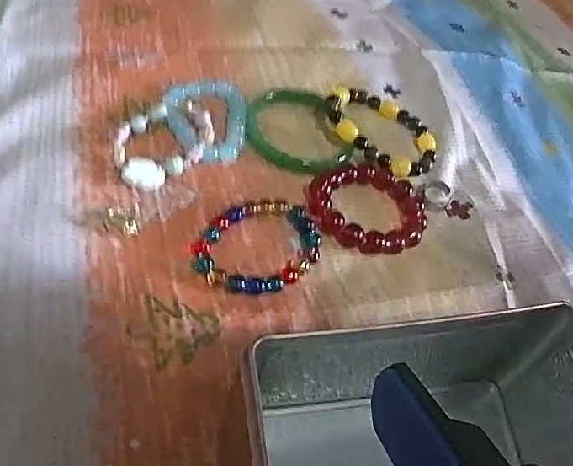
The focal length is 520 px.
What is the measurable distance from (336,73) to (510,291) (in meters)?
0.20

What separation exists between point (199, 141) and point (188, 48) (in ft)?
0.35

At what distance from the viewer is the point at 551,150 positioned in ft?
1.30

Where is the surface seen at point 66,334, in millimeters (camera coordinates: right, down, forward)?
(-92, 44, 202)

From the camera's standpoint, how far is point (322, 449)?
0.657 feet

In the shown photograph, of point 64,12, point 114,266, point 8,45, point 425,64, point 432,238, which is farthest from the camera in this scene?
point 425,64

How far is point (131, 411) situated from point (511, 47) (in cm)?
51.3

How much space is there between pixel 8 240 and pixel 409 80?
1.044 ft

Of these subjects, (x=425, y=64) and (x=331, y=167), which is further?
(x=425, y=64)

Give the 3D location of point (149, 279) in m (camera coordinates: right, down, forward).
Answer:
(-0.063, 0.022, 0.233)

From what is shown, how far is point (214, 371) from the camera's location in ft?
0.70

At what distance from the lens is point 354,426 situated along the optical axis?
210 mm

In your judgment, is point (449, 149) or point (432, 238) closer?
point (432, 238)

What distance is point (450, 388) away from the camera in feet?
0.74

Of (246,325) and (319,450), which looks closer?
(319,450)

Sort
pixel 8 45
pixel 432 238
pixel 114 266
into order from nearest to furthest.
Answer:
pixel 114 266 → pixel 432 238 → pixel 8 45

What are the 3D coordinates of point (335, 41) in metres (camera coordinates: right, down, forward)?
(0.046, -0.156, 0.409)

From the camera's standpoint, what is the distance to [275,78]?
14.12 inches

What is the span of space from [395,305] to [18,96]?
25.8cm

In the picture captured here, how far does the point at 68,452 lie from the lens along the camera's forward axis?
0.17 m

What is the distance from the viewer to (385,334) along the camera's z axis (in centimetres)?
17.0

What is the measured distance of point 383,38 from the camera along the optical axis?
1.424ft

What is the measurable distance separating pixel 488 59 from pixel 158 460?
0.45 metres
